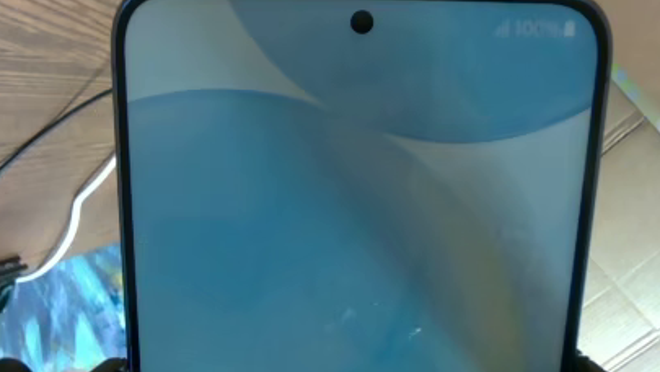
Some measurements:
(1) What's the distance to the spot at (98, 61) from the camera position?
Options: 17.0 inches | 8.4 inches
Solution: 17.0 inches
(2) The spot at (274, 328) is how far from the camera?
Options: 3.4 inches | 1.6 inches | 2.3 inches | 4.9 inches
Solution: 3.4 inches
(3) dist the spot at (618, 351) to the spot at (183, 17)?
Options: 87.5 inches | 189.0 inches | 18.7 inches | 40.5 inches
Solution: 40.5 inches
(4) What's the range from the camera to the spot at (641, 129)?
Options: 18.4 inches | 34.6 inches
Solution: 34.6 inches
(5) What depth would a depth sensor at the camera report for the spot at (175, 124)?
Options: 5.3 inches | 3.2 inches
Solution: 3.2 inches
